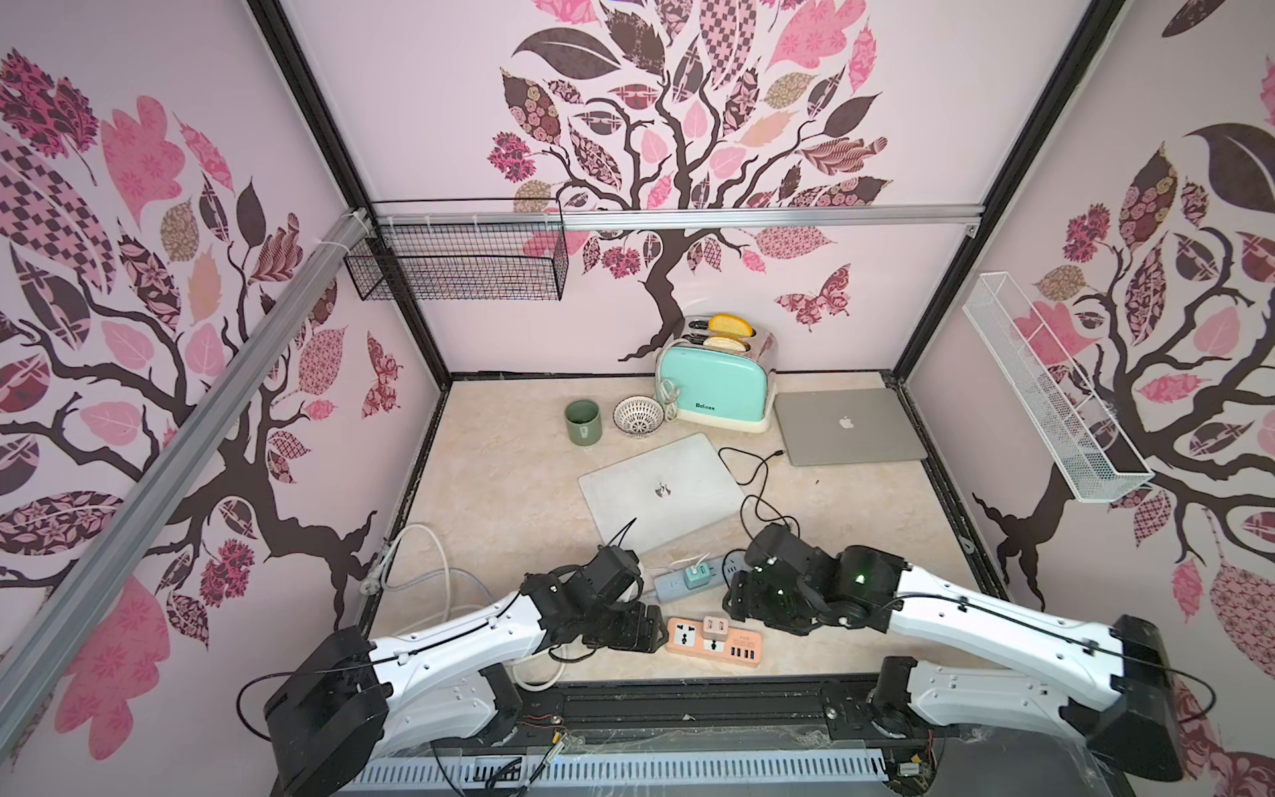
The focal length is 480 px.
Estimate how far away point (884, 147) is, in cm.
86.3
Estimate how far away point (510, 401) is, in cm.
119.6
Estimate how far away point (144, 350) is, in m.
0.535
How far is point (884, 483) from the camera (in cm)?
104.0
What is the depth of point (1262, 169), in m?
0.534
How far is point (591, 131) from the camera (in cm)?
84.1
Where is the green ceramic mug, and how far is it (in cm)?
(584, 417), 107.7 cm
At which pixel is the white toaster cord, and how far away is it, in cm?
(669, 396), 104.5 cm
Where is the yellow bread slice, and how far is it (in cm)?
(719, 324), 107.2 cm
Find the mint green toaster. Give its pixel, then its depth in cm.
(722, 379), 102.2 cm
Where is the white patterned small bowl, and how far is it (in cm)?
(637, 416), 113.2 cm
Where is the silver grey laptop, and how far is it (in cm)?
(817, 428), 111.5 cm
